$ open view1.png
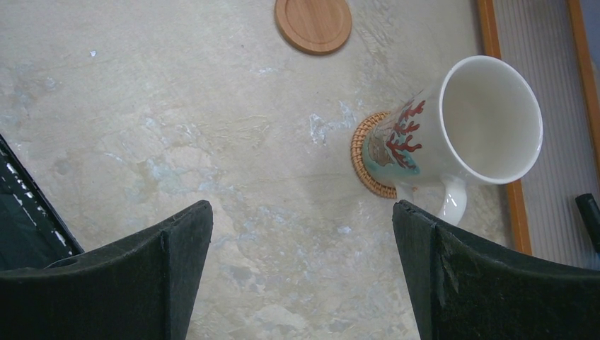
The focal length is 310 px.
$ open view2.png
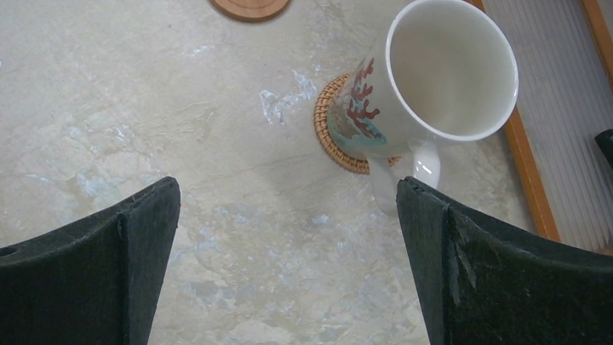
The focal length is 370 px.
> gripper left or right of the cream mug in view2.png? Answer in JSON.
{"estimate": "left"}
